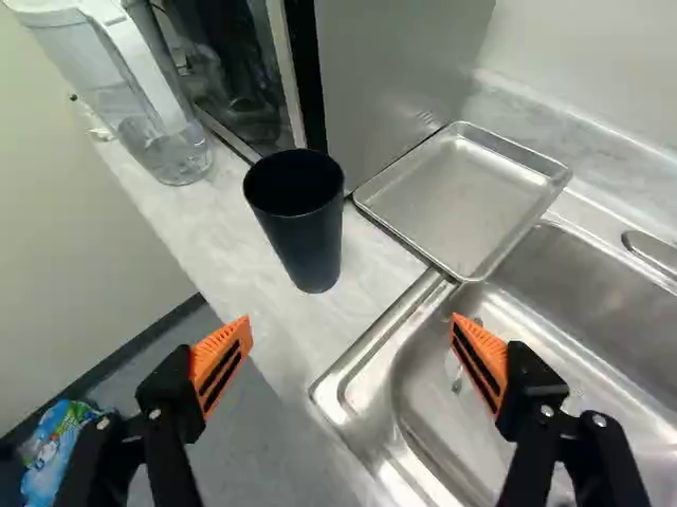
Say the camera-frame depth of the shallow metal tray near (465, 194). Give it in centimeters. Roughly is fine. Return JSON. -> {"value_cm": 43}
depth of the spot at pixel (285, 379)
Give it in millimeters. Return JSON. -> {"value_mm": 291}
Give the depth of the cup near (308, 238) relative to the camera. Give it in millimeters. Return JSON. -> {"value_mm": 227}
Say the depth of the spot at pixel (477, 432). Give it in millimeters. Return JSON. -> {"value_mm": 429}
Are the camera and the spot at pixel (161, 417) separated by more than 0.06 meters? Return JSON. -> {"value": true}
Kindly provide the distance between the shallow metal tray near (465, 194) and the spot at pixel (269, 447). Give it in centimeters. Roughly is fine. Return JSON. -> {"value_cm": 105}
